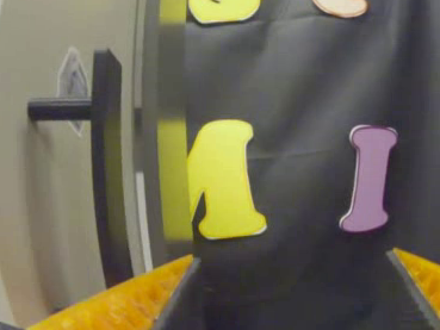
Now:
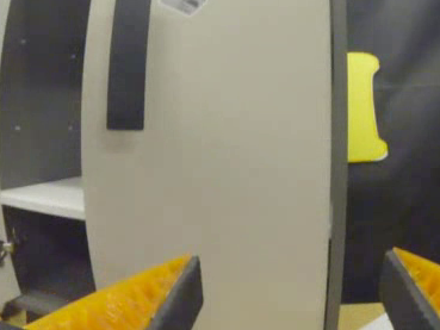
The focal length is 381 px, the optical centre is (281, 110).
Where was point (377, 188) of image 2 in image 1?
[256, 263]
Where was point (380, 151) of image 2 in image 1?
[258, 225]
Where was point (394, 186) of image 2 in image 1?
[274, 259]
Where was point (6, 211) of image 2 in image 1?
out of view
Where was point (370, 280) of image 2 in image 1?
out of view
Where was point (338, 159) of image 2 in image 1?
hidden
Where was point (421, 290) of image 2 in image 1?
on the gripper
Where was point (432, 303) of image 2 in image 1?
on the gripper
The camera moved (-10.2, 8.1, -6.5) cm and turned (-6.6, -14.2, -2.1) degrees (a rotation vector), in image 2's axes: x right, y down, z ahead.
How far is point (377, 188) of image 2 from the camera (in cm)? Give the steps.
In image 1: (256, 263)
Lens distortion: too large to triangulate
Estimated depth: about 87.9 cm
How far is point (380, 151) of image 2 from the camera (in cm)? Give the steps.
In image 1: (258, 225)
Lens distortion: too large to triangulate
Estimated depth: about 87.4 cm
